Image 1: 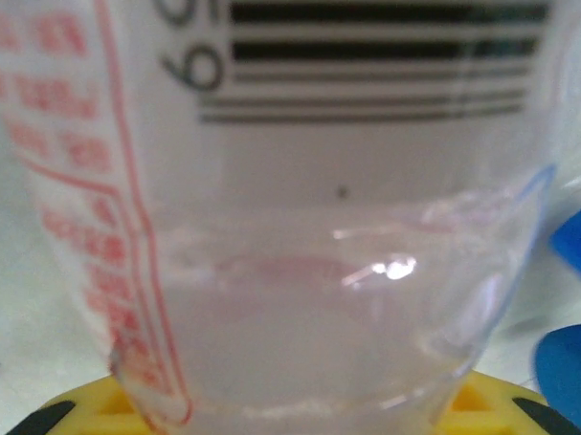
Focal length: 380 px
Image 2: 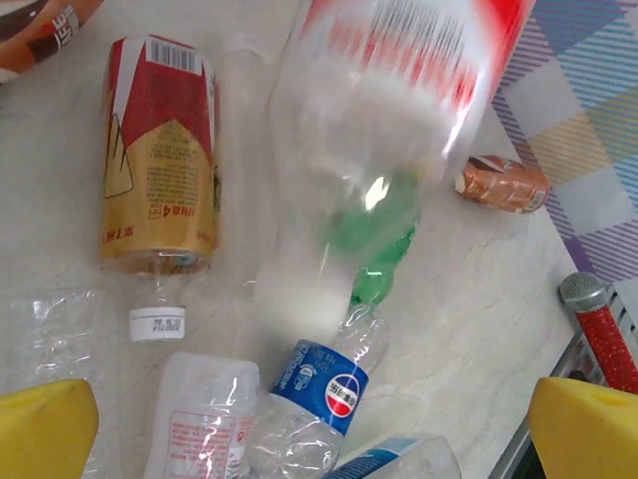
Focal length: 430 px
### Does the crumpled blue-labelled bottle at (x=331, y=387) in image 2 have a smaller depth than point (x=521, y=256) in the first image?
no

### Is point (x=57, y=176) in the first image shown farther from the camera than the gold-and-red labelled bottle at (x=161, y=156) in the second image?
no

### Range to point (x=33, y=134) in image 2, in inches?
10.5 inches

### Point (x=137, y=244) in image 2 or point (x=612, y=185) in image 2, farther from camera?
point (x=612, y=185) in image 2

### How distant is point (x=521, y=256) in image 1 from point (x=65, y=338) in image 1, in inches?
5.1 inches

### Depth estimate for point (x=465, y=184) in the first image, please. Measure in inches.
4.2 inches

